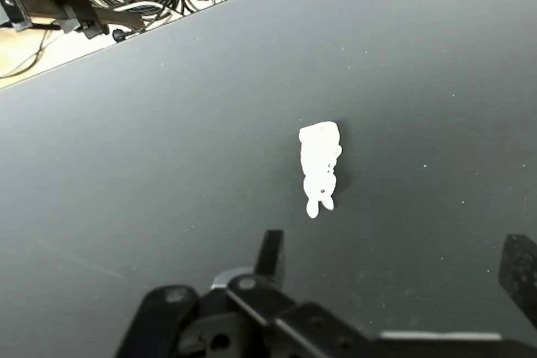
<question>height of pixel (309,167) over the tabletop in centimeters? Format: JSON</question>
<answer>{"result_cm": 1.5}</answer>
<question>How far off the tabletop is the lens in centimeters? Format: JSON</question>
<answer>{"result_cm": 41.3}</answer>
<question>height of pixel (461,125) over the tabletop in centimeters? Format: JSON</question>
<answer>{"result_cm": 0.0}</answer>
